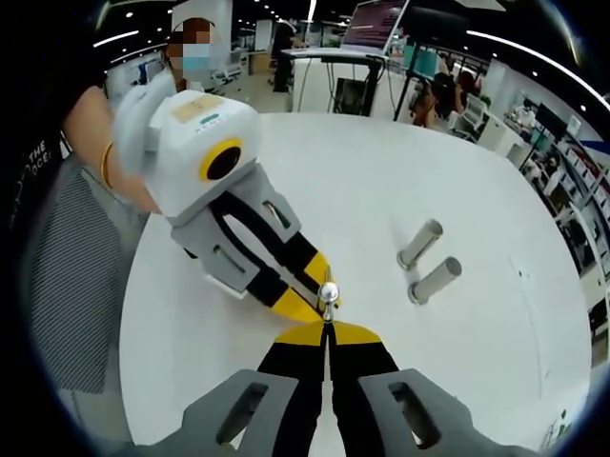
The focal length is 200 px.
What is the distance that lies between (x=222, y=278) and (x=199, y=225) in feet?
0.124

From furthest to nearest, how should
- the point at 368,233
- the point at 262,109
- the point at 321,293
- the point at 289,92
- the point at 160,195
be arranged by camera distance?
1. the point at 289,92
2. the point at 262,109
3. the point at 368,233
4. the point at 321,293
5. the point at 160,195

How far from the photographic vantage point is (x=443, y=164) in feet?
1.219

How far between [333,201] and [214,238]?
0.562ft

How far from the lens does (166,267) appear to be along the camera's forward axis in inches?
7.11

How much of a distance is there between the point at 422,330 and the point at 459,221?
7.74 inches

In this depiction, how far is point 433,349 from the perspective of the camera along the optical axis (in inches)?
6.06

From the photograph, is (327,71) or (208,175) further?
(327,71)

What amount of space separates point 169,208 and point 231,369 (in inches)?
5.53

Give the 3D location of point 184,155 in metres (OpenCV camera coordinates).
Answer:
(-0.055, -0.032, 0.066)

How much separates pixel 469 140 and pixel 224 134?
388.5 cm

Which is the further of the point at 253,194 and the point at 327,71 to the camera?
the point at 327,71

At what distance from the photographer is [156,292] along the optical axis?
161 millimetres

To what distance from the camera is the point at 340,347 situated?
0.078 m

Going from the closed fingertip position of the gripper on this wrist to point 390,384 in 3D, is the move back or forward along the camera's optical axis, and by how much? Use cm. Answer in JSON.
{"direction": "back", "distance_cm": 7.8}

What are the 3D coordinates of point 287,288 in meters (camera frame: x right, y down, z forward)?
(-0.021, 0.039, 0.134)

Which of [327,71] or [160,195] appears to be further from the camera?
[327,71]

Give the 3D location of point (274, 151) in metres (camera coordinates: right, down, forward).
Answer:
(-0.075, -0.138, 0.321)

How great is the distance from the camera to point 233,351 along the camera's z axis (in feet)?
0.470

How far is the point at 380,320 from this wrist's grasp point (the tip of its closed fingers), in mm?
77

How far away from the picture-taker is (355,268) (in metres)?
0.206

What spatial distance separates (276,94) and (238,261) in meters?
3.449

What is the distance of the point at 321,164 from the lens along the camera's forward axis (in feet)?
1.014

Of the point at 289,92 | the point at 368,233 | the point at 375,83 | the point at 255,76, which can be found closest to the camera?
the point at 368,233

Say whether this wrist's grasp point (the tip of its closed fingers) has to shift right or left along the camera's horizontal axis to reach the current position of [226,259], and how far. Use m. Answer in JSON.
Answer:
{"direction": "left", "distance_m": 0.063}

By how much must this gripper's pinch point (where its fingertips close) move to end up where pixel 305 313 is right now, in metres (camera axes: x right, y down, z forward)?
(-0.013, -0.004, 0.010)

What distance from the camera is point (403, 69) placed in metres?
1.165
